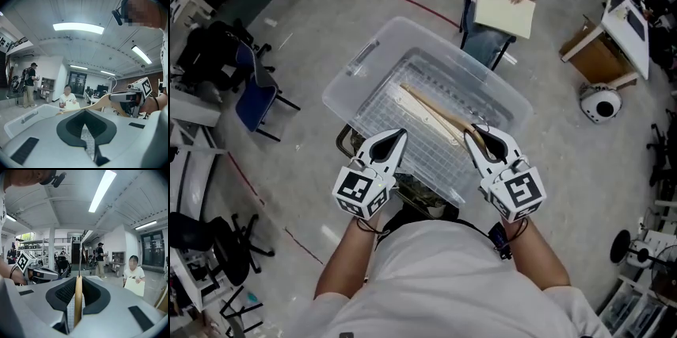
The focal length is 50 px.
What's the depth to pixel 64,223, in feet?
7.6
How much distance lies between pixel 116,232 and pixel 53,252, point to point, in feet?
12.8
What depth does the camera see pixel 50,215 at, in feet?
5.0
